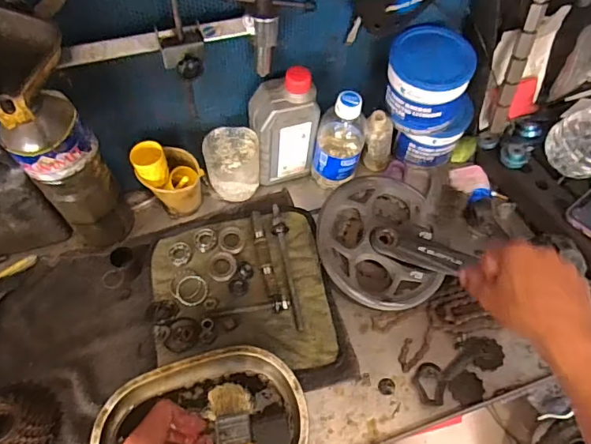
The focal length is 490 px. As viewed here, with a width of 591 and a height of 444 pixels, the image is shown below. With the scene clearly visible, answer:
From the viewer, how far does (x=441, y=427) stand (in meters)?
1.306

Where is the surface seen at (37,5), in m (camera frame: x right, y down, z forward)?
(-0.229, -0.191, 0.432)

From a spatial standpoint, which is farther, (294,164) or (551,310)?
(294,164)

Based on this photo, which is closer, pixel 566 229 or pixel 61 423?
pixel 61 423

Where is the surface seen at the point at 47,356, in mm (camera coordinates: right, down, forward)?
(-290, 158, 571)

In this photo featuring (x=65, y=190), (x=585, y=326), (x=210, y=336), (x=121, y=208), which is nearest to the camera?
(x=585, y=326)

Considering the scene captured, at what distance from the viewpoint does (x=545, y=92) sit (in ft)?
2.362

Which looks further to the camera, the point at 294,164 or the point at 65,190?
the point at 294,164

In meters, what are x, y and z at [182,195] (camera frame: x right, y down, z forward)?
(-0.143, -0.034, 0.619)

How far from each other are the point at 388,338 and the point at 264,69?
1.174 feet

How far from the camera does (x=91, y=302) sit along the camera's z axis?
61.1 cm

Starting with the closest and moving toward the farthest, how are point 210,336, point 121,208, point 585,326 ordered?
point 585,326, point 210,336, point 121,208

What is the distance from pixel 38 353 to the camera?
1.873 ft

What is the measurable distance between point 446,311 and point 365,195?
18.0 centimetres

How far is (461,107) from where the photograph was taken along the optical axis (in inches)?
25.81

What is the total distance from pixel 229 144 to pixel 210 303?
8.38 inches

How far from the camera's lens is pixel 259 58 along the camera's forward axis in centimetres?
55.5

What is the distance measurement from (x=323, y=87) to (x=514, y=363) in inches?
16.50

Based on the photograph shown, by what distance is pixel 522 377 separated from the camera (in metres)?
0.576

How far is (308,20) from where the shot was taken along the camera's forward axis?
1.856ft

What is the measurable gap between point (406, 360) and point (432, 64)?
0.361 m

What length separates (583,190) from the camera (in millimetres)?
667

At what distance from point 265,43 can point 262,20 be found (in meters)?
0.030
